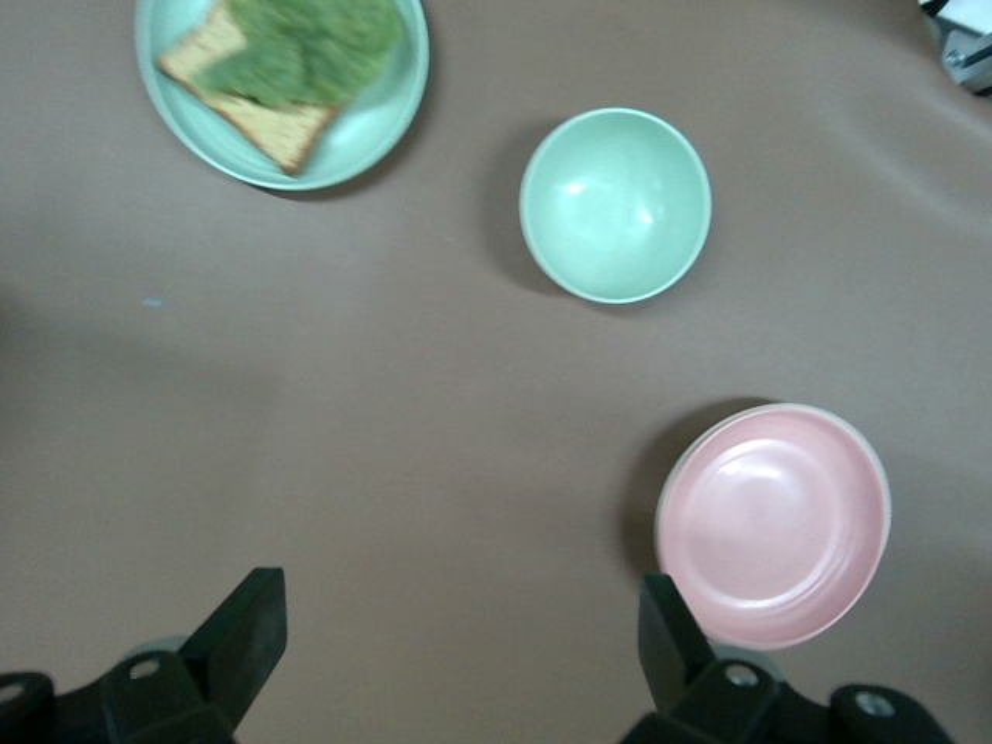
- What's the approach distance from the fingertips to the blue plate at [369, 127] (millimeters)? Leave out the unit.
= 302
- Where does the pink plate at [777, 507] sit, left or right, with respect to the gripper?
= right
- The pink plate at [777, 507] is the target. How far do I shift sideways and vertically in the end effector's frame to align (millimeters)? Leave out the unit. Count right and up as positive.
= [241, -75]
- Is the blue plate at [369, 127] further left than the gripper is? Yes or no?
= yes
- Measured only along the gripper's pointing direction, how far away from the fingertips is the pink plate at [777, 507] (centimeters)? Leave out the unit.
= 33.2
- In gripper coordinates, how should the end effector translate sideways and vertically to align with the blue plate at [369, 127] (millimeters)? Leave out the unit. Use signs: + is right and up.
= [-88, 223]
